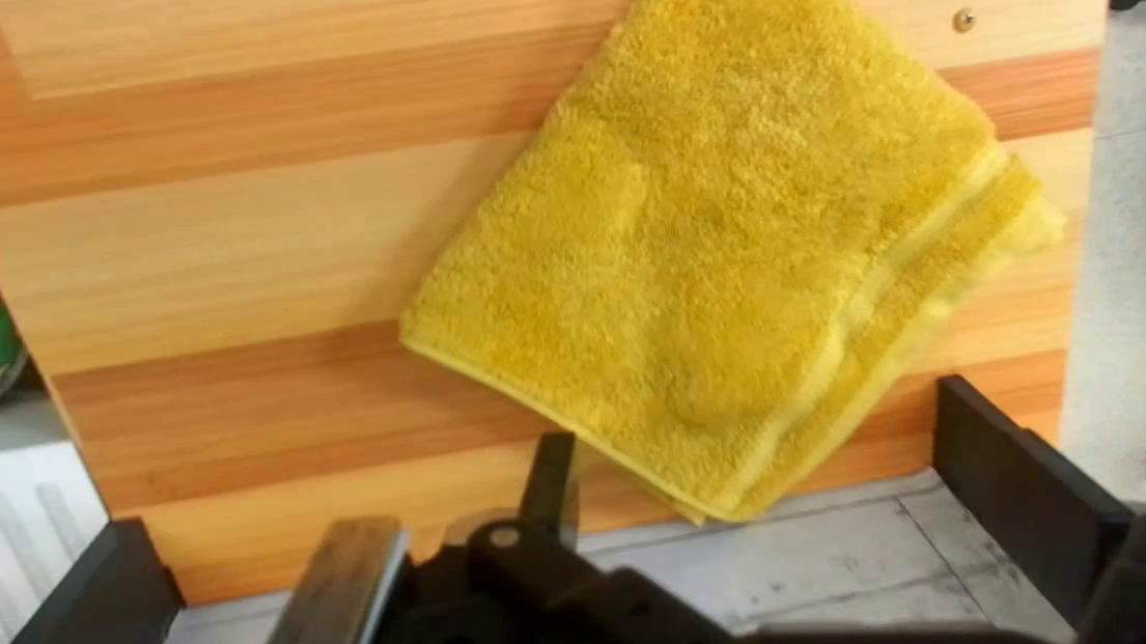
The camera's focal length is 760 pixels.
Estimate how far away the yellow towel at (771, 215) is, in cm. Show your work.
Physical span ~ 17.4 cm
Opposite edges: (594, 444), (900, 50)
Span in pixels = sqrt((900 - 594)**2 + (444 - 50)**2) = 499 px
Depth = focal length * physical span / span in pixels = 760 * 17.4 / 499 = 26.5 cm
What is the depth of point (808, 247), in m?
0.272
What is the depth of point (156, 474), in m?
0.291
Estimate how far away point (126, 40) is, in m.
0.234
